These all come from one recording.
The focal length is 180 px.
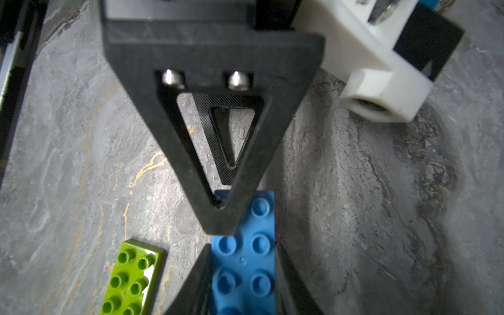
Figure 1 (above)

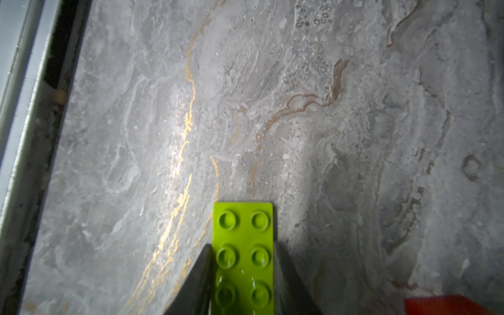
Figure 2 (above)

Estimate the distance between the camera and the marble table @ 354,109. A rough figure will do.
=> 107 mm
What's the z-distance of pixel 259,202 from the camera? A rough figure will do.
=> 101 mm
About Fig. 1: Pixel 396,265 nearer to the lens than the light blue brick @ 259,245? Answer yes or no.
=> no
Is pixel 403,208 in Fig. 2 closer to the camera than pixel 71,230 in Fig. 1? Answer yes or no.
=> yes
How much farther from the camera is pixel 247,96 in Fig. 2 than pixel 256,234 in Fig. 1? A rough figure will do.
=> 23 mm
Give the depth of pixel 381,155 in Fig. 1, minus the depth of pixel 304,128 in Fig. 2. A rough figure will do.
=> 44 mm
